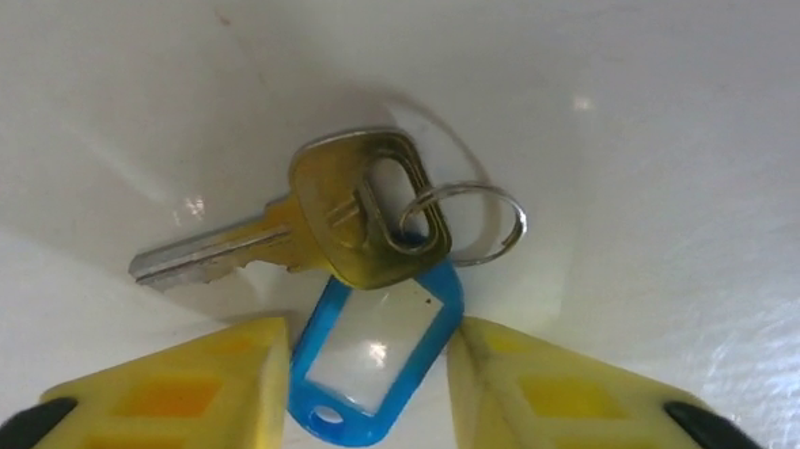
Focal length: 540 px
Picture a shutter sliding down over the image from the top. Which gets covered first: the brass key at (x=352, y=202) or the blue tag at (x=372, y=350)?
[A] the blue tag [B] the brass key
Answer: B
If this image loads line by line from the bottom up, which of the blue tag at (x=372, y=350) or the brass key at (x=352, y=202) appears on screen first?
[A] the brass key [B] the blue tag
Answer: B
